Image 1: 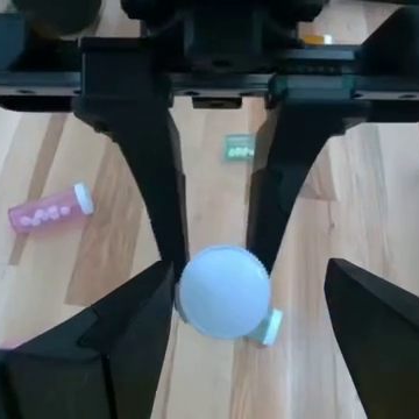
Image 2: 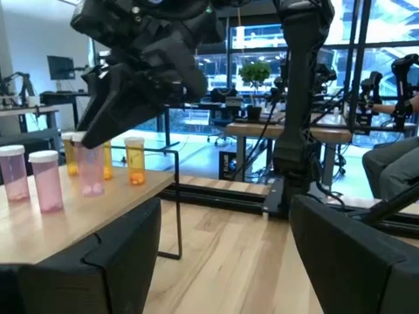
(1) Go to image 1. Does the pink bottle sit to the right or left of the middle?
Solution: left
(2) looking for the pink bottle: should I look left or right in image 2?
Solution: left
